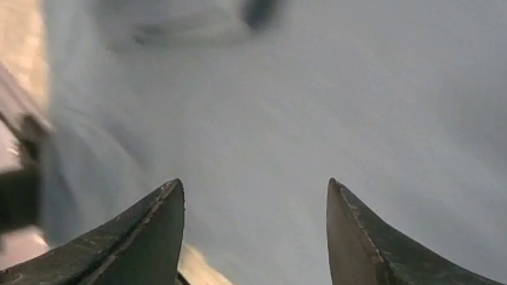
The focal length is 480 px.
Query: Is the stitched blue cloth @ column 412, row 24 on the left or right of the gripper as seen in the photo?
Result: Right.
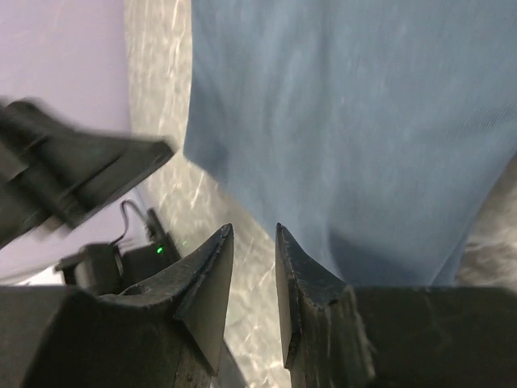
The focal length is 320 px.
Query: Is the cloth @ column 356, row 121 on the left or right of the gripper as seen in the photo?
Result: Right.
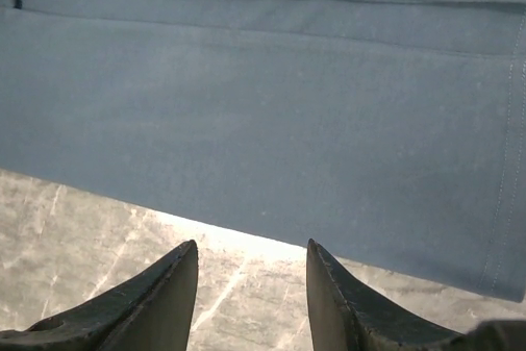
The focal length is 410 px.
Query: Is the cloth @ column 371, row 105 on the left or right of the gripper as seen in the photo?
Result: Right.
